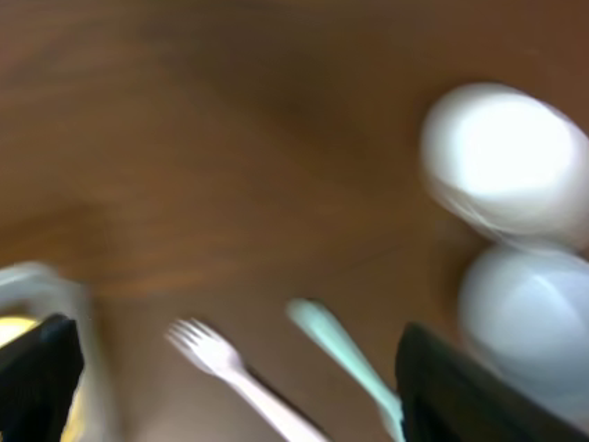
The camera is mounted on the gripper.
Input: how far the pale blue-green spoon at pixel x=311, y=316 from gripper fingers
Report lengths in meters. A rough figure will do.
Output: ~0.30 m.
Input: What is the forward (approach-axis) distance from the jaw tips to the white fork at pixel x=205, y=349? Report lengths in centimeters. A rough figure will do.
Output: ~22 cm.
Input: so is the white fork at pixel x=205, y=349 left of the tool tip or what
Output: Yes.
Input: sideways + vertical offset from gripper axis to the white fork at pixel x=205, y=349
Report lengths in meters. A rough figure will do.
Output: Left 0.02 m and down 0.21 m.
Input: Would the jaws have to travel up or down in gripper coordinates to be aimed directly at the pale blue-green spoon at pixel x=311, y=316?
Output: Down.
